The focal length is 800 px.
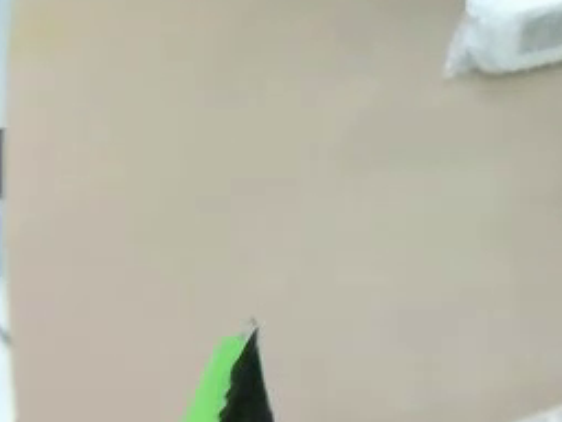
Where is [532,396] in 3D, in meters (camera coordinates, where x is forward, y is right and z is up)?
(0.405, 0.131, -0.102)

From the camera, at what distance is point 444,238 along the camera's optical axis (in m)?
0.44

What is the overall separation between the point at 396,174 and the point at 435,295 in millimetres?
75

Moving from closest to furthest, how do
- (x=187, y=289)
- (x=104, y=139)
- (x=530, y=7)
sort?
(x=530, y=7)
(x=187, y=289)
(x=104, y=139)

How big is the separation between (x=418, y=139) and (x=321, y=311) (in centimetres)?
11.6

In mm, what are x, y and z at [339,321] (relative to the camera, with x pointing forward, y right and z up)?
(436, 31, -61)

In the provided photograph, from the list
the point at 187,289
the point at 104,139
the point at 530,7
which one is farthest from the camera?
the point at 104,139

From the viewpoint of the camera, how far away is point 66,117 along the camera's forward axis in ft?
1.66

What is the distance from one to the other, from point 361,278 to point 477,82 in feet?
0.46

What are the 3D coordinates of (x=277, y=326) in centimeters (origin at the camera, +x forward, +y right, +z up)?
(44.0, -0.3, -6.4)

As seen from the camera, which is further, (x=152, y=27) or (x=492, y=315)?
(x=152, y=27)

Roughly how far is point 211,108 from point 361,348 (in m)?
0.17

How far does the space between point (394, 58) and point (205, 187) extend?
14.1cm

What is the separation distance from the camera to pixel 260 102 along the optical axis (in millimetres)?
489

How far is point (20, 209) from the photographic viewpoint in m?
0.49

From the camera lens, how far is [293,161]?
0.47 meters

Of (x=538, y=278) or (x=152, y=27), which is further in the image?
(x=152, y=27)

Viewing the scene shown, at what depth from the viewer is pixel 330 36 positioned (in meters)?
0.50

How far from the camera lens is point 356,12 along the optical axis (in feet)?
1.64

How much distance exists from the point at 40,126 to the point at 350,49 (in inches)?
8.18

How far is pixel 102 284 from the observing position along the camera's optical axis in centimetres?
46.5

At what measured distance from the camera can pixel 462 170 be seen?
1.489ft

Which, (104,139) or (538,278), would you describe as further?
(104,139)
